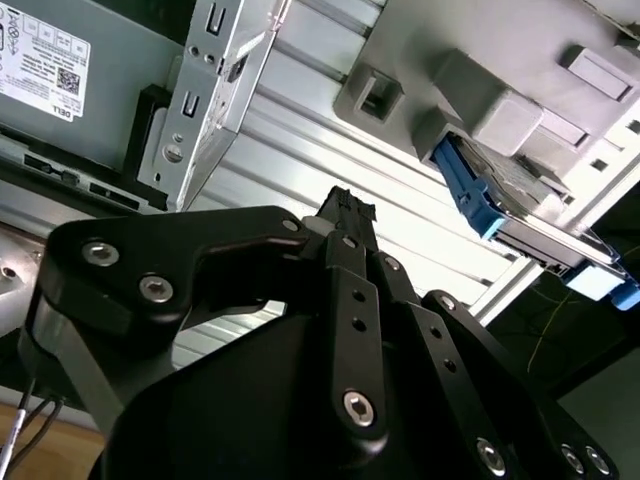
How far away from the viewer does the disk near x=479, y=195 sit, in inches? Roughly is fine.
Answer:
Around 9 in.
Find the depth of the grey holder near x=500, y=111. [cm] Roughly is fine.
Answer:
About 20 cm.
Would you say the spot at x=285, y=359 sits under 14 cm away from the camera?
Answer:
Yes.
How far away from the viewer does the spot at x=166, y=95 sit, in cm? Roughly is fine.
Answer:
18 cm from the camera.
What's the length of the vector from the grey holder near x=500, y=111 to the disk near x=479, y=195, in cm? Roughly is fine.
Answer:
Best guess: 5 cm.
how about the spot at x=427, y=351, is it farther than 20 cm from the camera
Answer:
No.
